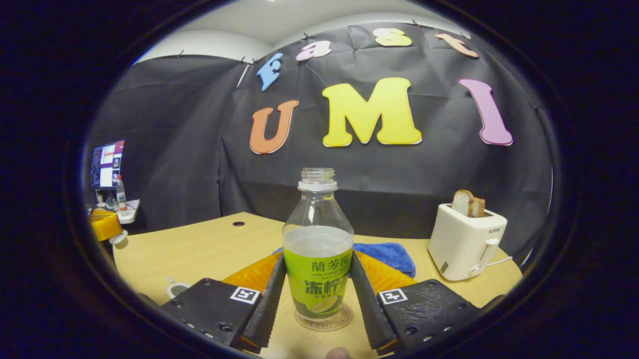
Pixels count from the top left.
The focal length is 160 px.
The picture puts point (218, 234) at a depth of 19.8 in.
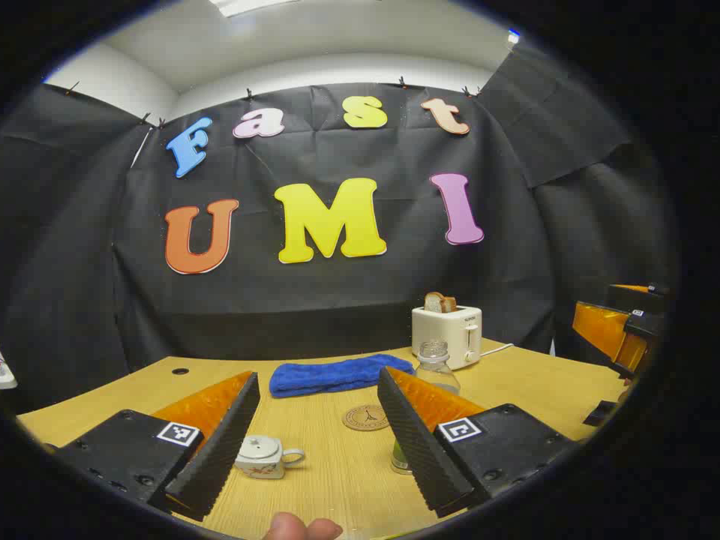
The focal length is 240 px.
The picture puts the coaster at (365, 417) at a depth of 12.5 in.
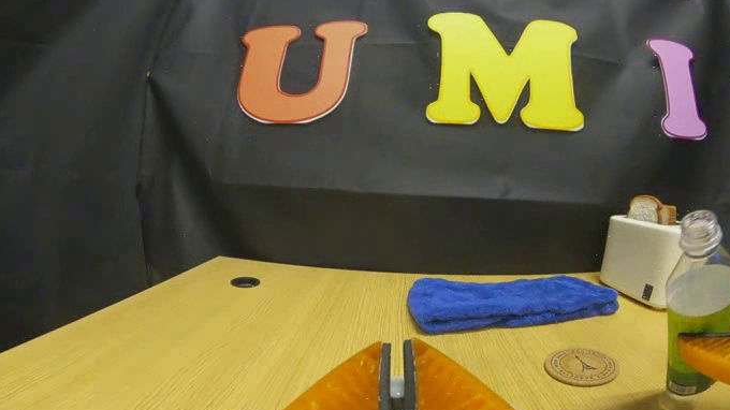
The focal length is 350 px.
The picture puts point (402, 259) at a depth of 25.7 in.
